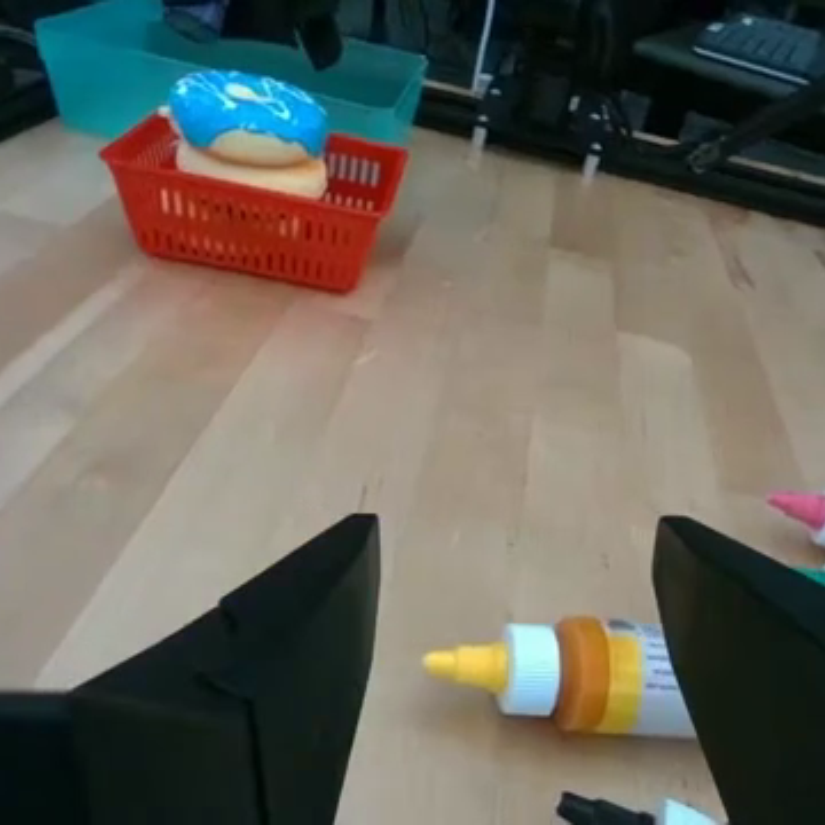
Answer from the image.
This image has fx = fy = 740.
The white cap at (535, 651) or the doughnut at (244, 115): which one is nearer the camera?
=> Looking at the white cap at (535, 651) and the doughnut at (244, 115), what sits nearer the lens is the white cap.
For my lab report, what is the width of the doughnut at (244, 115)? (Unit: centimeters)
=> The doughnut at (244, 115) is roughly 8.1 centimetres across.
